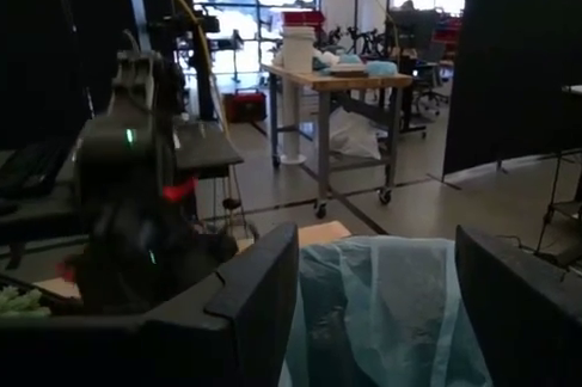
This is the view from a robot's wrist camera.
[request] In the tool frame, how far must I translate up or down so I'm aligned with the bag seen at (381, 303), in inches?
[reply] 6.5 inches down
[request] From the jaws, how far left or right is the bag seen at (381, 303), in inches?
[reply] 1.1 inches right
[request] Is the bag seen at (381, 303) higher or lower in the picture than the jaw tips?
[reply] lower
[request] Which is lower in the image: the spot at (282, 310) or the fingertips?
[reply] the spot at (282, 310)
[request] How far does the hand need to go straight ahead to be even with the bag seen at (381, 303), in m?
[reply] 0.172 meters
